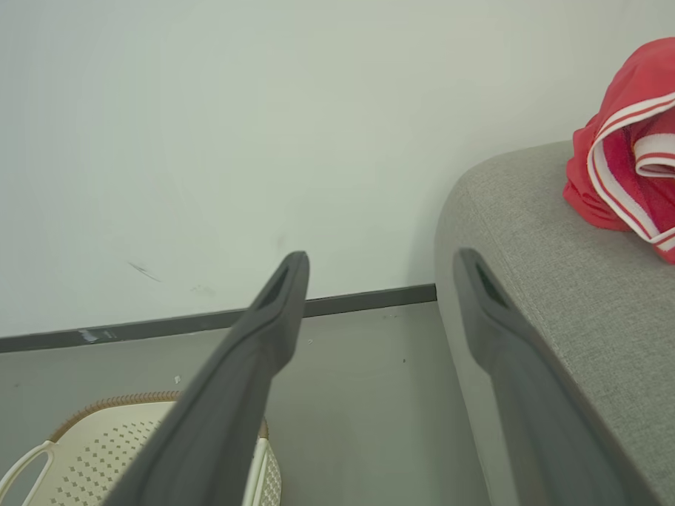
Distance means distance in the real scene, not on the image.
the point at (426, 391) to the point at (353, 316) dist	21.2 centimeters
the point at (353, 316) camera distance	74.6 centimeters
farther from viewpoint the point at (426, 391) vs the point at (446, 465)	the point at (426, 391)
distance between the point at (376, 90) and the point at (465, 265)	42.7 centimeters
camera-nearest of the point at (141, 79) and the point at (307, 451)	the point at (141, 79)
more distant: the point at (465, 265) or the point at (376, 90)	the point at (376, 90)
